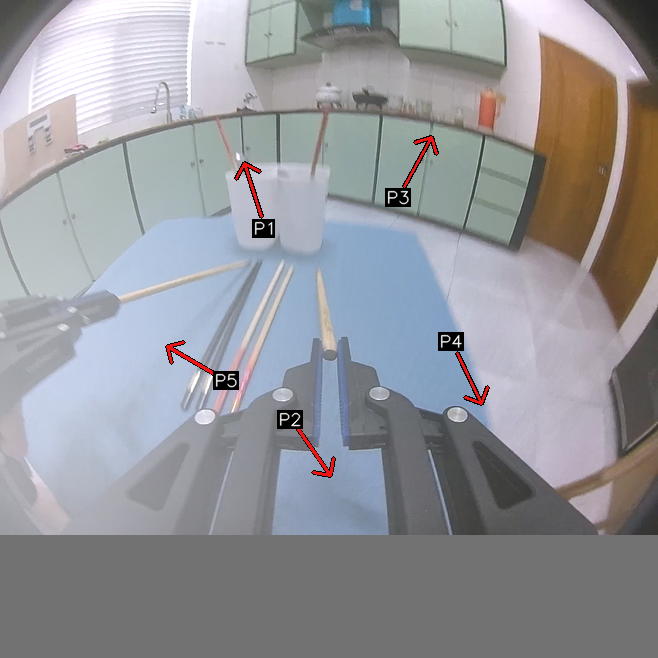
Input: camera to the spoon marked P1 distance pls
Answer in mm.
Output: 358 millimeters
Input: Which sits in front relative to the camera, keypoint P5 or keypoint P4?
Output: keypoint P4
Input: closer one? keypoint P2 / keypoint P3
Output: keypoint P2
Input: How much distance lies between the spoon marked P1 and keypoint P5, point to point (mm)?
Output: 292 millimeters
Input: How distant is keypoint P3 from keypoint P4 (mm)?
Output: 1729 millimeters
